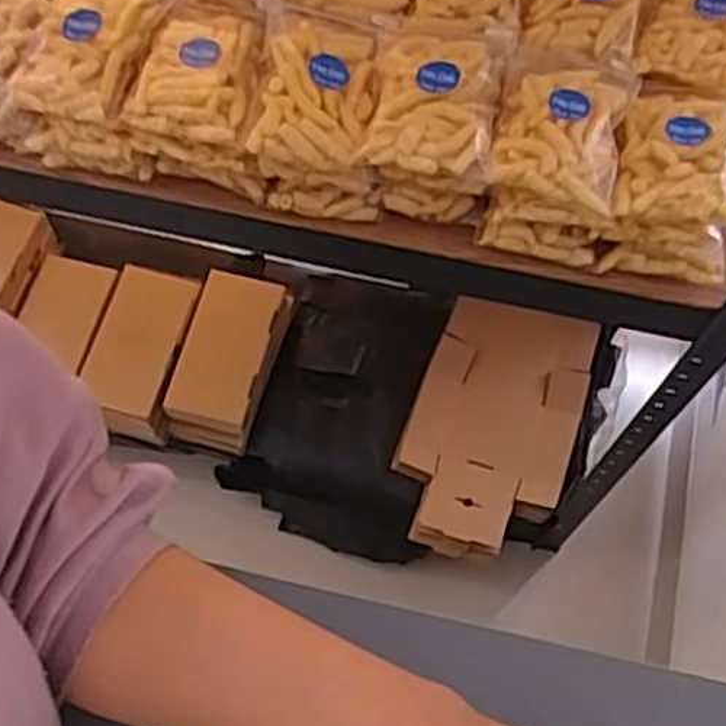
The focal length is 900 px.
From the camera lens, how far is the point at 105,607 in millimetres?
310

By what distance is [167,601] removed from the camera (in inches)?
12.45

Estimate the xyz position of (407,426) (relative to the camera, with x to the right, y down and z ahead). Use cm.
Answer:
(5.9, 8.8, 121.1)

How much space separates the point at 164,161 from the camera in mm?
683

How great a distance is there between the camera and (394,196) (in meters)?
0.688

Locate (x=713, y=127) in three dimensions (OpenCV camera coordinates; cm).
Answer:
(24.2, -16.0, 65.0)

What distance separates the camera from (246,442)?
3.903ft

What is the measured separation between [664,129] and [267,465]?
71.6 centimetres

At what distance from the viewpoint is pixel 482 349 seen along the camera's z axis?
125.9 centimetres

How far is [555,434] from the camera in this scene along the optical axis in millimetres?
1209

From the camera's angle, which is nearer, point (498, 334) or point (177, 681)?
point (177, 681)

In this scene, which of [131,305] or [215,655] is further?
[131,305]

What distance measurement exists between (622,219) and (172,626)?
45.4 cm

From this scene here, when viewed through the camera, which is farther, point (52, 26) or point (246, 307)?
point (246, 307)

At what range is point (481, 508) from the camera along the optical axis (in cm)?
115.9

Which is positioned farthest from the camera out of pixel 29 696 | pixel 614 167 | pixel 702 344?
pixel 702 344

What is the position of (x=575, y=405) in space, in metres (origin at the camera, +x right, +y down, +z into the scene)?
(0.287, 0.061, 1.226)

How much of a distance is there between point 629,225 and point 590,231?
0.093 feet

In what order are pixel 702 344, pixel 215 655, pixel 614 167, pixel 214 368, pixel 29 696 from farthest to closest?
pixel 214 368 → pixel 702 344 → pixel 614 167 → pixel 215 655 → pixel 29 696

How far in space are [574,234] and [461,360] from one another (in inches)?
22.87

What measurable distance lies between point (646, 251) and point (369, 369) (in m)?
0.628

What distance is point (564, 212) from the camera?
64.2cm

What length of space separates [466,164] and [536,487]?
64.2cm
